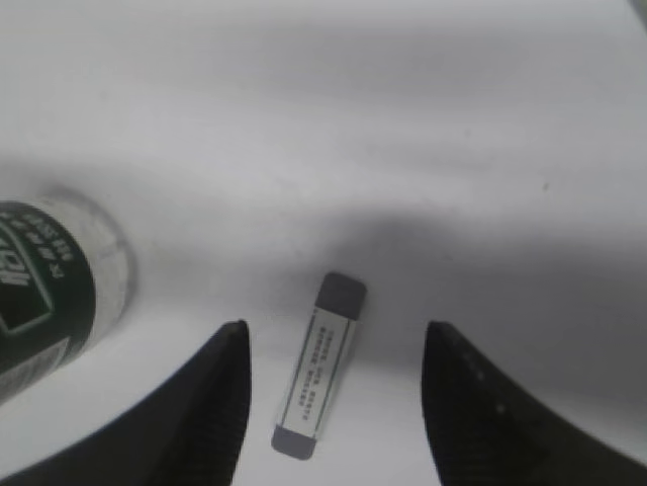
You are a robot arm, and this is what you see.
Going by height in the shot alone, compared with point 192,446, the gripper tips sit higher.
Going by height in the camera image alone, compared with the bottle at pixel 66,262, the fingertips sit lower.
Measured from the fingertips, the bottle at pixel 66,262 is 8.2 cm away.
